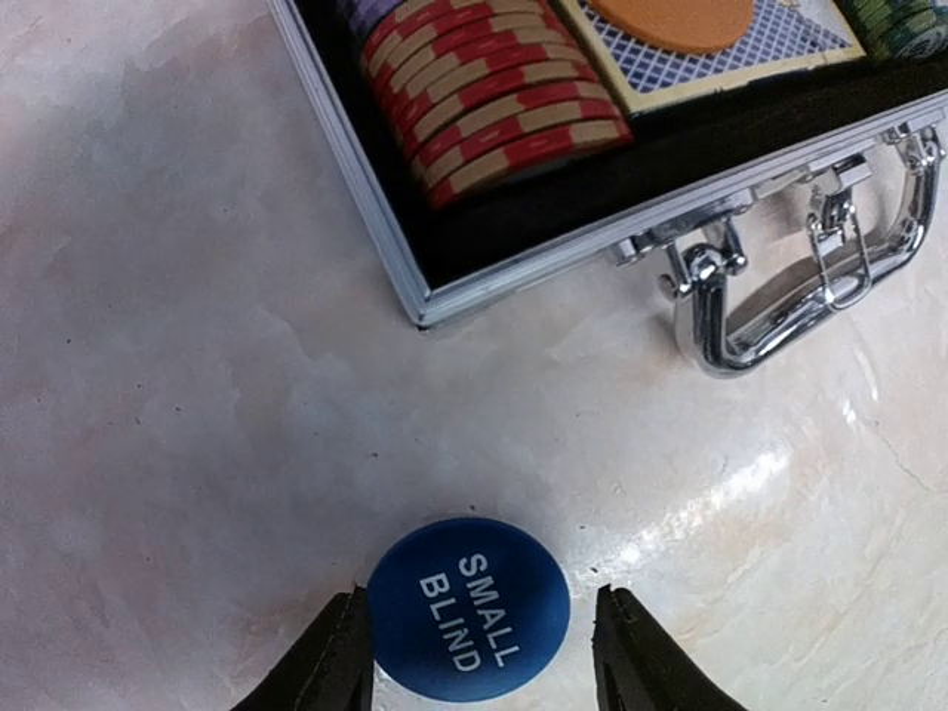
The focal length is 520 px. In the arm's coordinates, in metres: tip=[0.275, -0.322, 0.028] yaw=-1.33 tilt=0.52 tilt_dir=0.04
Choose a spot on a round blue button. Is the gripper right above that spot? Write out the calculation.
Round blue button: at (468, 596)
Where the gripper would land: (475, 591)
Gap right in the image ≈ -0.001 m
Gap up in the image ≈ -0.002 m
Image right, in the arm's axes = (cos(yaw), sin(yaw)) = (cos(-1.33), sin(-1.33)) = (0.238, -0.971)
Image up, in the arm's axes = (-sin(yaw), cos(yaw)) = (0.971, 0.238)
Move = gap right × image right + gap up × image up = -0.001 × (0.238, -0.971) + (-0.002) × (0.971, 0.238) = (-0.002, 0.000) m
Goal = tip + move = (0.275, -0.322) + (-0.002, 0.000) = (0.273, -0.322) m
Distance to move = √((-0.002)² + 0.000²) = 0.002 m
Lined up (within 0.02 m)? 0.002 < 0.02, so yes
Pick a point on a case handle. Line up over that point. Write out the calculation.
Case handle: at (726, 348)
Where the gripper would land: (475, 591)
Gap right in the image ≈ 0.056 m
Gap up in the image ≈ 0.051 m
Image right, in the arm's axes = (cos(yaw), sin(yaw)) = (cos(-1.33), sin(-1.33)) = (0.238, -0.971)
Image up, in the arm's axes = (-sin(yaw), cos(yaw)) = (0.971, 0.238)
Move = gap right × image right + gap up × image up = 0.056 × (0.238, -0.971) + 0.051 × (0.971, 0.238) = (0.063, -0.042) m
Goal = tip + move = (0.275, -0.322) + (0.063, -0.042) = (0.338, -0.364) m
Distance to move = √(0.063² + (-0.042)²) = 0.076 m
Lined up already (within 0.02 m)? 0.076 ≥ 0.02, so no
